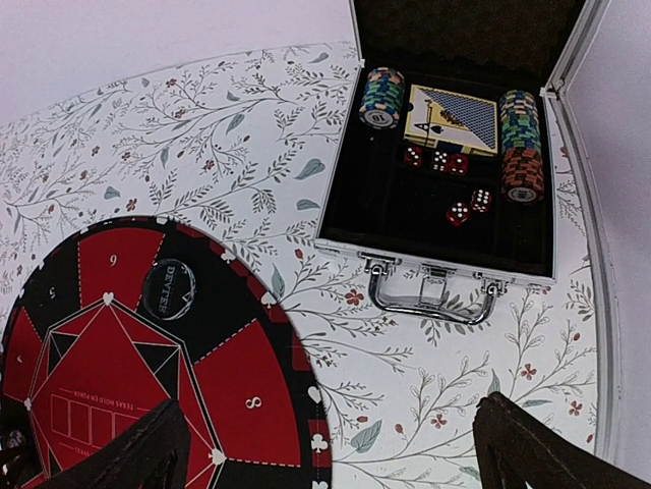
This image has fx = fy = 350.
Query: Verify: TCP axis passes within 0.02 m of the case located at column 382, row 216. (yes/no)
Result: no
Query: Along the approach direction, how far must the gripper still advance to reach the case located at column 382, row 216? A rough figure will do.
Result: 8 in
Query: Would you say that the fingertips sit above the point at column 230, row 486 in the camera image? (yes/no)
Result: yes
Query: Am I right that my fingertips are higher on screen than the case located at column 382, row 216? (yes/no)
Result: no
